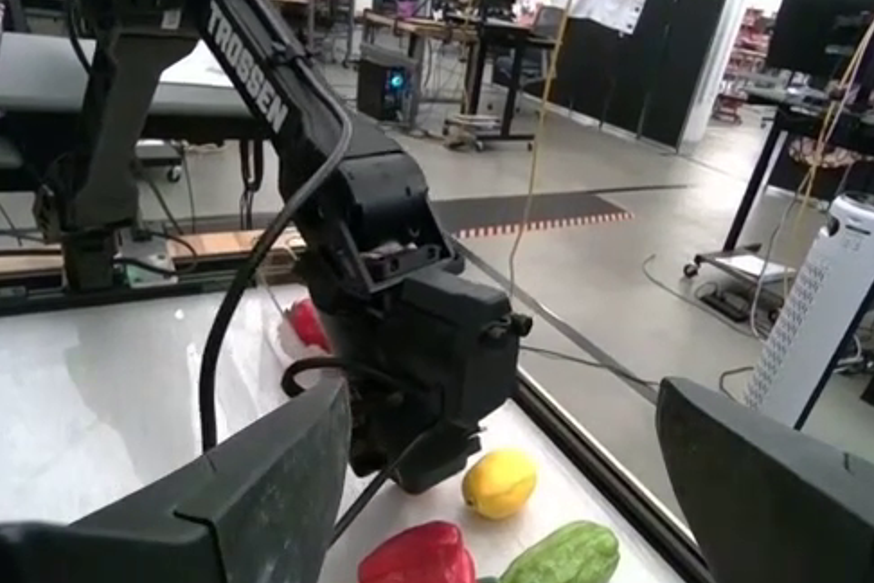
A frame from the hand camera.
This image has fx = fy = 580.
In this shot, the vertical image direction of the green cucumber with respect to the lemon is down.
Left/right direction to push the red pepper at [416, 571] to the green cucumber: right.
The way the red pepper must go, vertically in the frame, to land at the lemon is up.
